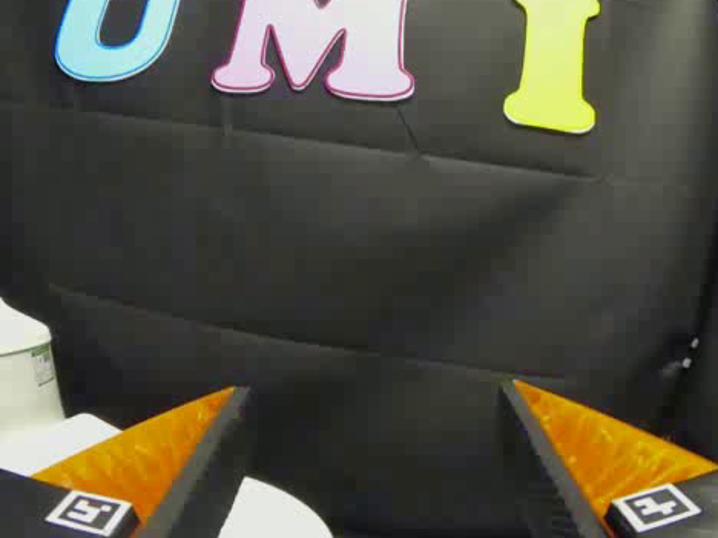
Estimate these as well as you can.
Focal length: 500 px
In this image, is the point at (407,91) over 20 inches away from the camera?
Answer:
Yep.
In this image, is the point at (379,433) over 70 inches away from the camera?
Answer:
Nope.
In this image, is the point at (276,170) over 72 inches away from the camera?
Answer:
Nope.
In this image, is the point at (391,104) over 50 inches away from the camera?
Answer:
Nope.
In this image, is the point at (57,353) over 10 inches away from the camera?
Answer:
Yep.
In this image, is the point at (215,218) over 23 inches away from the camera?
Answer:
Yep.
